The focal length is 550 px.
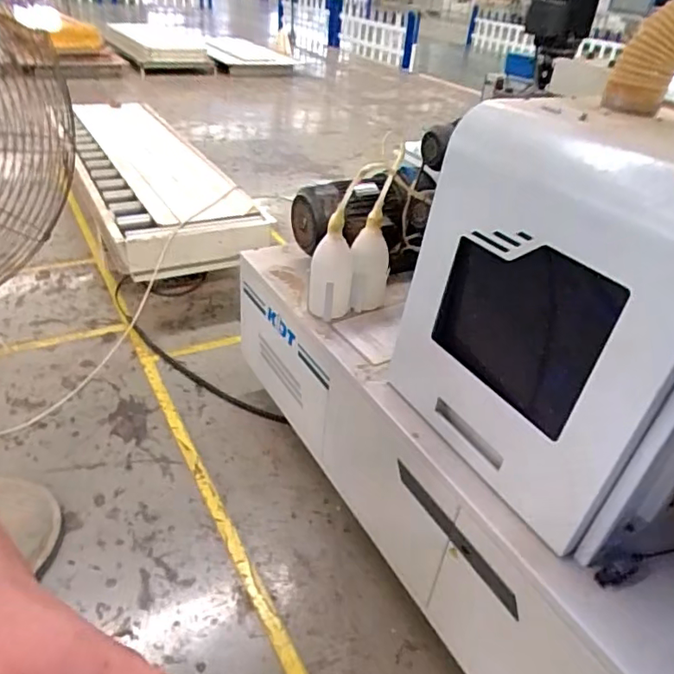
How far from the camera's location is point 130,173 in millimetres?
2586

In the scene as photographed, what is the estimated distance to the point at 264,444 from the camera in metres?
1.855

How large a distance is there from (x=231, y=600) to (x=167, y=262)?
54.84 inches

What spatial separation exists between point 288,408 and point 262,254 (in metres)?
0.505

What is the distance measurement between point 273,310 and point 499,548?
0.935m

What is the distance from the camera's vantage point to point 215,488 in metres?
1.740

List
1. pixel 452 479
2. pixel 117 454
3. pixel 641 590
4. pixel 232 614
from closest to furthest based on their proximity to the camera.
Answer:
pixel 641 590 → pixel 452 479 → pixel 232 614 → pixel 117 454

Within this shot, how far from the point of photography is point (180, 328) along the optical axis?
2476mm

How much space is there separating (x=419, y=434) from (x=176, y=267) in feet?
4.948

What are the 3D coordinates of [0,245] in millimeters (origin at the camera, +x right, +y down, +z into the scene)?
(-675, -183, 1100)

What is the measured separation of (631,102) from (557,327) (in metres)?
0.448

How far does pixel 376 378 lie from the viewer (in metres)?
1.330

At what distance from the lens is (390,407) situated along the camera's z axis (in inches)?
49.64

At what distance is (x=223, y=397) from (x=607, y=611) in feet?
4.718

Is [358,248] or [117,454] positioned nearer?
[358,248]

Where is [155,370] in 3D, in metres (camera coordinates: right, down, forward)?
(-0.708, 0.129, 2.133)

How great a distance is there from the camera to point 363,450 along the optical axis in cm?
147.2

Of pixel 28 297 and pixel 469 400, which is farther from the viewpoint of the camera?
pixel 28 297

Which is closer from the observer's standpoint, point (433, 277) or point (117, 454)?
point (433, 277)

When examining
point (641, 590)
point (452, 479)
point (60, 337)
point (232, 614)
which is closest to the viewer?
point (641, 590)

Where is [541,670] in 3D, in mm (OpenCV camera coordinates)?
(397, 647, 1066)

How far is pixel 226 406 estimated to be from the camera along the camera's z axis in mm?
2002

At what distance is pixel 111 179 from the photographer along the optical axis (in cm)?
261.7
